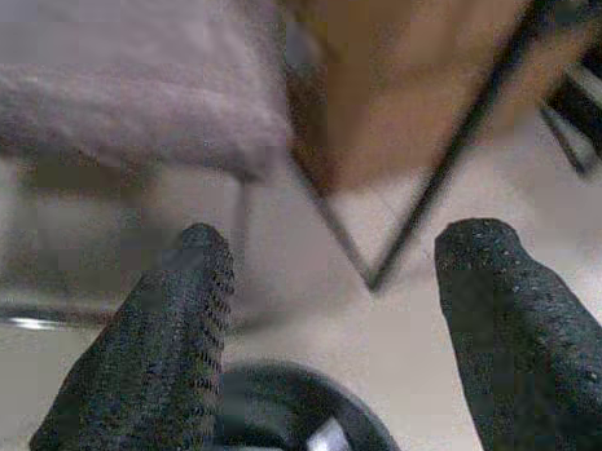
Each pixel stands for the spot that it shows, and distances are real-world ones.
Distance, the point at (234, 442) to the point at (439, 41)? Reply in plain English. The estimated distance from the point at (439, 41) to the point at (234, 442) is 541 millimeters.
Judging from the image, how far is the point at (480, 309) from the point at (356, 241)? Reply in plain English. The Euclidean distance from the point at (480, 309) to the point at (356, 241) measures 781 millimeters.
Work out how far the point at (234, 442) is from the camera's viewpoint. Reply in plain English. The distance from the camera to the point at (234, 442) is 584 millimeters.
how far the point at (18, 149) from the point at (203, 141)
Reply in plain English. The point at (18, 149) and the point at (203, 141) sit about 146 millimeters from each other.
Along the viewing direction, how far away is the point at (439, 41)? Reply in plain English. The point at (439, 41) appears at a camera distance of 666 millimeters.
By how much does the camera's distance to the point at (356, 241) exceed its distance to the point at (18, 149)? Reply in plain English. Along the depth axis, the point at (356, 241) lies beyond the point at (18, 149) by 454 millimeters.
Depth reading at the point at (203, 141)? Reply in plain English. The z-distance from the camera to the point at (203, 141) is 401 millimeters.
